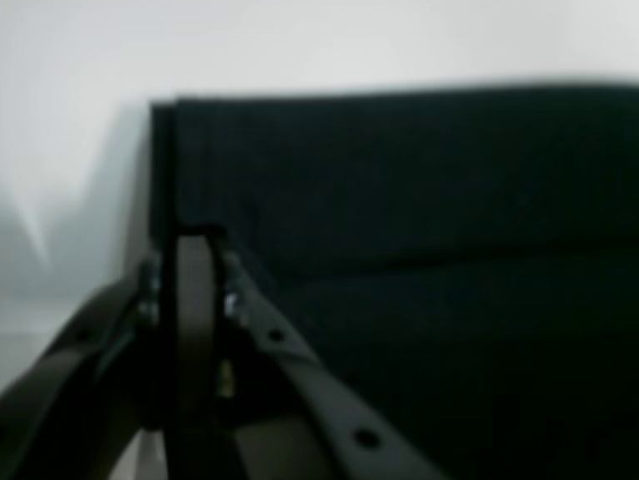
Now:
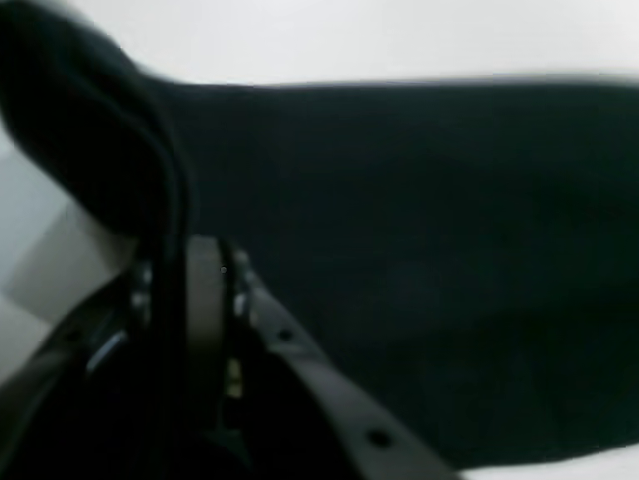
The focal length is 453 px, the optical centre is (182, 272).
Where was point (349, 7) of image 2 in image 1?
out of view
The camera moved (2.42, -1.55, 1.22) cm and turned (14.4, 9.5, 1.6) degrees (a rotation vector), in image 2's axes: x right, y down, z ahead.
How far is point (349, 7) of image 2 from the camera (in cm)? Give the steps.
Same point in image 1: out of view, so can't triangulate
Estimated depth: about 19.7 cm
